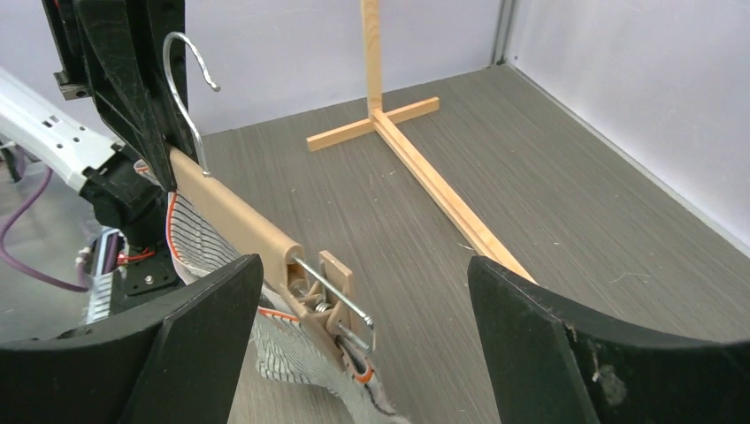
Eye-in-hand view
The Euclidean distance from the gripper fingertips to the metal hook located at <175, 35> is 0.19 metres.
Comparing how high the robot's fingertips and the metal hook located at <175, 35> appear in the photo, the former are lower.
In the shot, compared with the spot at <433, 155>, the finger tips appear lower.
